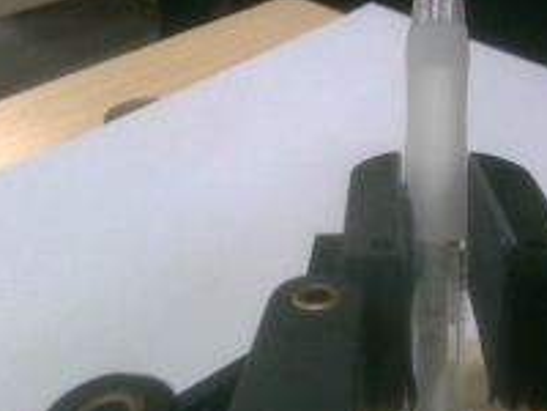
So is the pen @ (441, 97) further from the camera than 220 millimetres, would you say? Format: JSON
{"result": false}
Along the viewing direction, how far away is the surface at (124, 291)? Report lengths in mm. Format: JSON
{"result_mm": 284}
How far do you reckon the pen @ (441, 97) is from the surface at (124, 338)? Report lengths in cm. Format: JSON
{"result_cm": 20.9}
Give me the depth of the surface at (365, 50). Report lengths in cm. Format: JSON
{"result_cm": 46.6}
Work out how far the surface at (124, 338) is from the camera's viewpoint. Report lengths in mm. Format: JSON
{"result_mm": 265}
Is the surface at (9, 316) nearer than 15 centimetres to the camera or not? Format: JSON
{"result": false}
